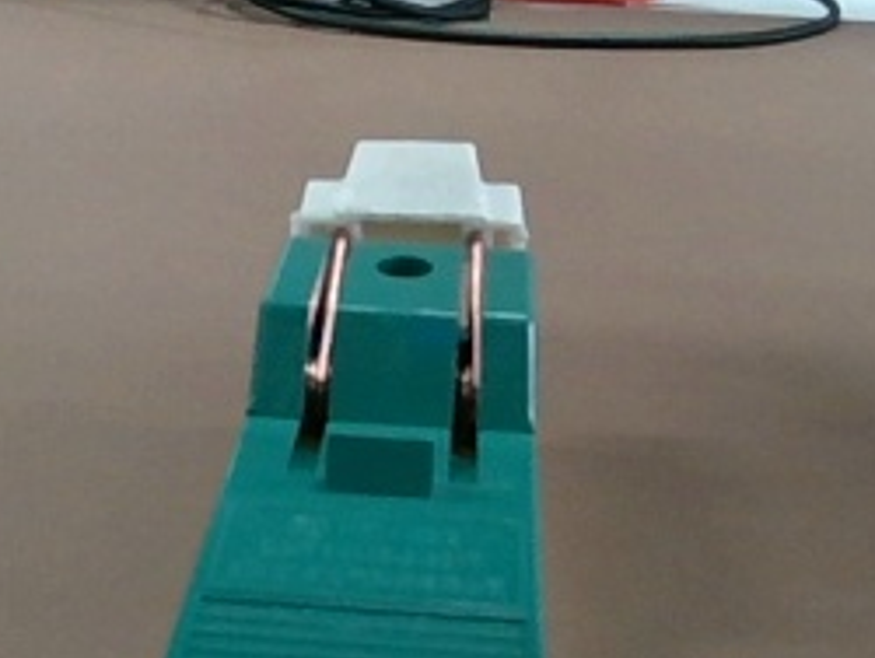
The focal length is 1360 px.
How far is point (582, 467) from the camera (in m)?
0.25
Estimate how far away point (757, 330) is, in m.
0.31
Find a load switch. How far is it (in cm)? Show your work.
Pixel: (355, 617)
Opposite edges: (197, 565), (540, 565)
Apparent size = 540 - 197 = 343 px
Actual size ≈ 4.3 cm
Distance from the camera = focal length · actual size / apparent size = 1360 · 4.3 / 343 = 17.0 cm
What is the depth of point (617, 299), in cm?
32.5
